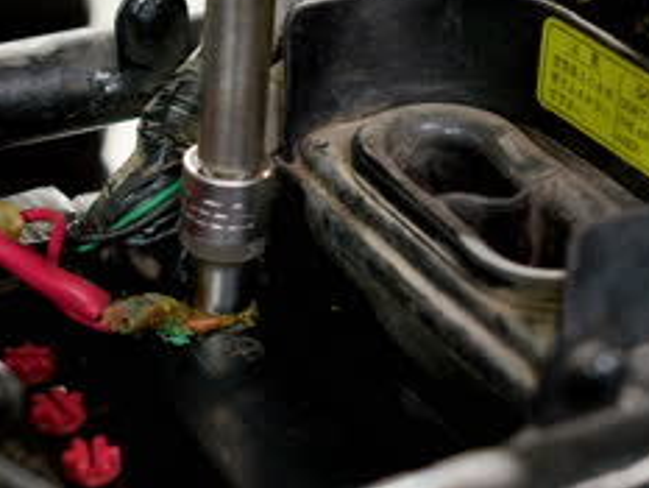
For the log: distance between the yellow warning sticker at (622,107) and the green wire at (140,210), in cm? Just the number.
15.4
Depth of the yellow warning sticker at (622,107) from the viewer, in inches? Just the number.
21.6
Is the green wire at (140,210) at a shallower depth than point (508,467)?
No.
